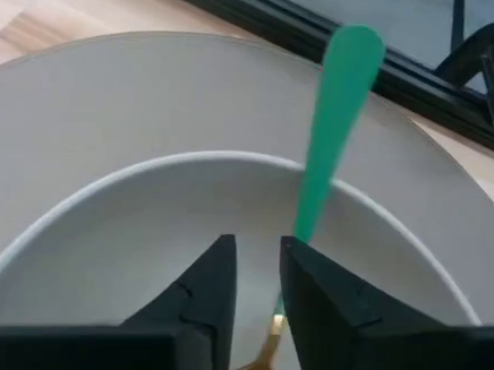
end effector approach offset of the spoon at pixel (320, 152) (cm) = 2.1
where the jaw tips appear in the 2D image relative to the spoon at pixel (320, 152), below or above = below
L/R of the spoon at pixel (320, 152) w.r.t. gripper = right
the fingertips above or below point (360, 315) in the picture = above
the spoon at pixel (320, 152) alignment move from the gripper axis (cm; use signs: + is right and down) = [2.1, -2.4]
